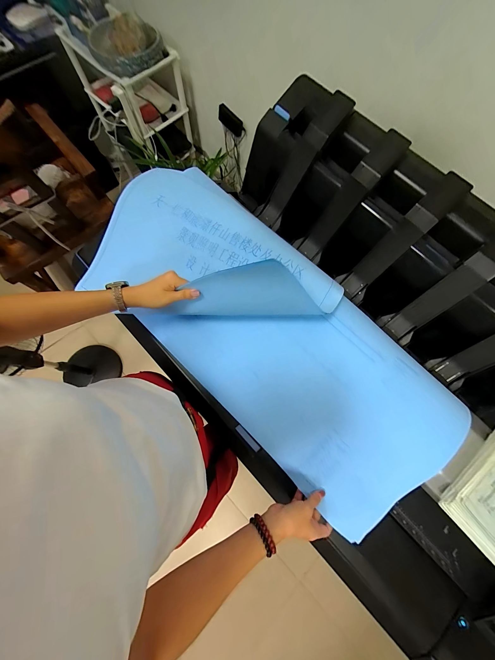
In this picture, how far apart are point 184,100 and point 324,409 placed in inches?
55.31

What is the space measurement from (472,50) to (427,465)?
2.759 feet

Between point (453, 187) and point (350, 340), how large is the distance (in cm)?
37.1

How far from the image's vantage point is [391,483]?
48.7 centimetres

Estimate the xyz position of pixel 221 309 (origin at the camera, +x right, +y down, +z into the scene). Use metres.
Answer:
(-0.056, -0.044, 0.504)

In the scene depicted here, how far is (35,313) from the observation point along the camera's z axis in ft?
1.286

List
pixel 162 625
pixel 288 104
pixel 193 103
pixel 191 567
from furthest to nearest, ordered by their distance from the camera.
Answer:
1. pixel 193 103
2. pixel 288 104
3. pixel 191 567
4. pixel 162 625

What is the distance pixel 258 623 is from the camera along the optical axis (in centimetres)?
121.3

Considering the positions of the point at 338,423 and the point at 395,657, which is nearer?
the point at 338,423

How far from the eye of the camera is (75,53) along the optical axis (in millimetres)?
1192

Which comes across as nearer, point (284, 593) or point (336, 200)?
point (336, 200)

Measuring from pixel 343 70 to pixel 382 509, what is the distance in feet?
3.036

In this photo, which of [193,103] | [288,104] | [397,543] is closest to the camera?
[397,543]

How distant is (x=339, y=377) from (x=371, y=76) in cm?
67.0

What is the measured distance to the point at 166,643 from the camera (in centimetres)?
30.6

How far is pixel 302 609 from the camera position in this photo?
120.3 centimetres

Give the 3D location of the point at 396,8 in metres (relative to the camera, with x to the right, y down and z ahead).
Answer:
(0.272, -0.586, 0.435)

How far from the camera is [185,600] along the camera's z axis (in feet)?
1.123

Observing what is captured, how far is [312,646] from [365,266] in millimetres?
1747

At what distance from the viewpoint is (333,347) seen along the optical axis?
52.5 centimetres

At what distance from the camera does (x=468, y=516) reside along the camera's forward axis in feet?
1.406

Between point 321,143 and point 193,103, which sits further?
point 193,103

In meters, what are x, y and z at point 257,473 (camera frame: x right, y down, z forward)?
(0.023, 0.326, 0.542)
